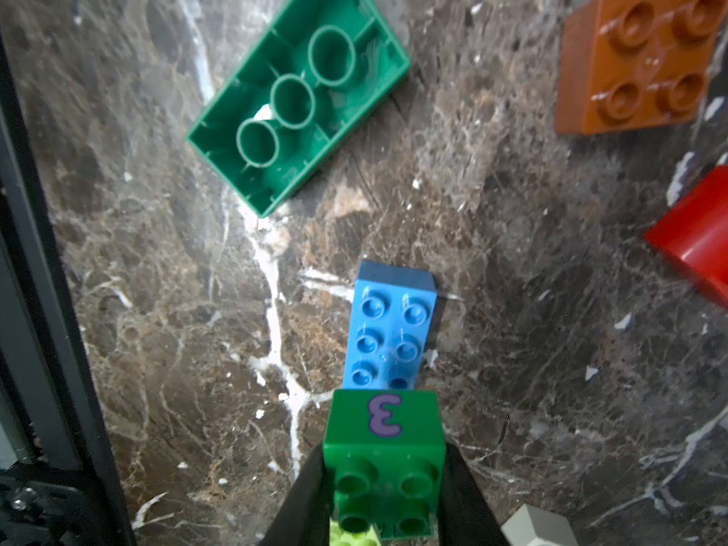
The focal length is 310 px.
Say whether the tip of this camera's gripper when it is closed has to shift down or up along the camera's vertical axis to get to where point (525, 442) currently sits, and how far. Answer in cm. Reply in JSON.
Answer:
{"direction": "down", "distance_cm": 3.7}

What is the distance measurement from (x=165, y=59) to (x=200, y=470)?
0.688ft

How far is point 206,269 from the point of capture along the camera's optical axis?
0.142m

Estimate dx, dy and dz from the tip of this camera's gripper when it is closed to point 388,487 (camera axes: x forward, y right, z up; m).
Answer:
(-0.015, 0.001, 0.000)

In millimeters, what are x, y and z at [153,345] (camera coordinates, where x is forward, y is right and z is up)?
(162, -107, -35)

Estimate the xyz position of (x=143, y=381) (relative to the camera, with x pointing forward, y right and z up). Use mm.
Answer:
(173, -120, -56)

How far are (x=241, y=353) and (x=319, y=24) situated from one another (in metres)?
0.135

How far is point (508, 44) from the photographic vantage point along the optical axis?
0.099 meters

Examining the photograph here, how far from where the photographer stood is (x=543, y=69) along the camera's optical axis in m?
0.101

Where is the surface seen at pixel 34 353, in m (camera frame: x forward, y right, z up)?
(0.170, -0.172, -0.040)

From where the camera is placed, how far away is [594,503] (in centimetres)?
18.1

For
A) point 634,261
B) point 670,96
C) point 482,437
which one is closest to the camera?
point 670,96

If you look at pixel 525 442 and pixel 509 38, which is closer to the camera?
pixel 509 38

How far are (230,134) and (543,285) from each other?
0.134 m

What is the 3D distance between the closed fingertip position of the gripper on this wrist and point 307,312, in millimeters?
71

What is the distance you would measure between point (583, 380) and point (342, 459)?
135 millimetres

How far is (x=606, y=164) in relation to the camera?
0.358 ft

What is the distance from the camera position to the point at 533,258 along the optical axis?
0.125m

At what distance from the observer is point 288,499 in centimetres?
7.0

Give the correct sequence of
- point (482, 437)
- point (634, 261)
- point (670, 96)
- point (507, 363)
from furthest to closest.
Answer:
point (482, 437), point (507, 363), point (634, 261), point (670, 96)

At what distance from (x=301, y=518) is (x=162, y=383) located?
0.475 ft

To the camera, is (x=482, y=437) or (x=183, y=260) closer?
(x=183, y=260)

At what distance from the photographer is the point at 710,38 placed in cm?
8.2

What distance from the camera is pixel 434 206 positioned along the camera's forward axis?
0.398ft

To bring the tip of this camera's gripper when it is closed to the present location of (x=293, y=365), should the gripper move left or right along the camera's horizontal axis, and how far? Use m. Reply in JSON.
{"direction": "left", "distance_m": 0.042}

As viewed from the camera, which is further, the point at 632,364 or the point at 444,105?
the point at 632,364

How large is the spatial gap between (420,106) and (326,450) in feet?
0.345
